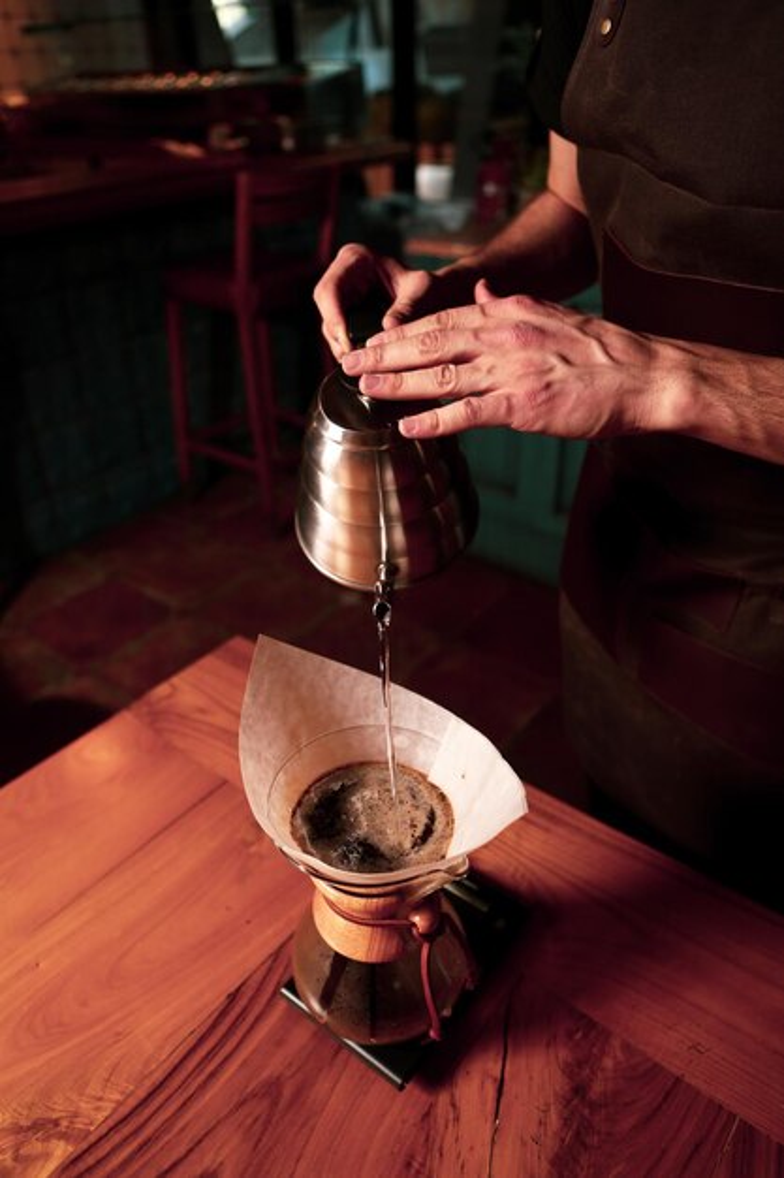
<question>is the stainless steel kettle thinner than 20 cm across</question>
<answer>yes</answer>
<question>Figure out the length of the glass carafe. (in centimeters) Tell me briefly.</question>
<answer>It comes to about 20.6 cm.</answer>
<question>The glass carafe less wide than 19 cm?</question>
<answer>yes</answer>
